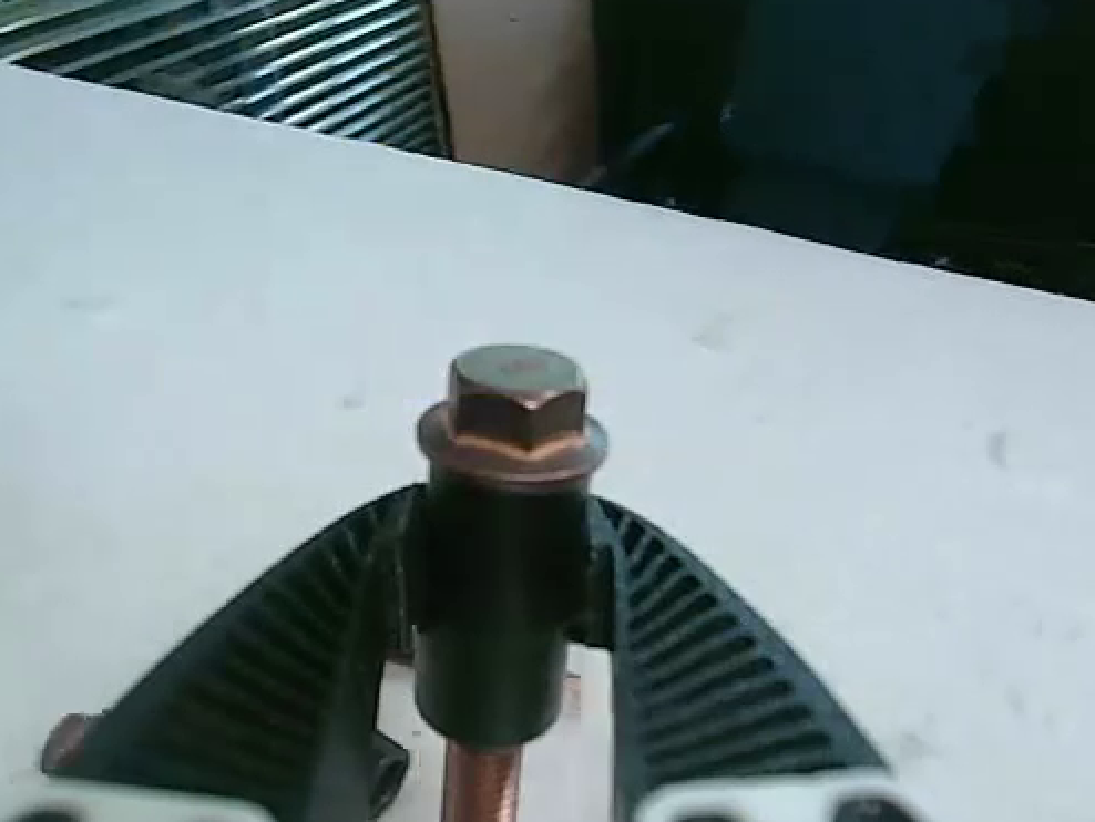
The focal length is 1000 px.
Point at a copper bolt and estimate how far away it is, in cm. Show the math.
Location: (477, 792)
Edge pixels: (441, 815), (514, 820)
Size in pixels = √((514 − 441)² + (820 − 815)²) = 73 px
Real size ≈ 1.0 cm
Depth = focal length × real size / size in pixels = 1000 × 1.0 / 73 = 13.7 cm
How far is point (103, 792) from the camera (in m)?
0.079
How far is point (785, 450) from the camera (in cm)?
38.0
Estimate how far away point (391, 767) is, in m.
0.250
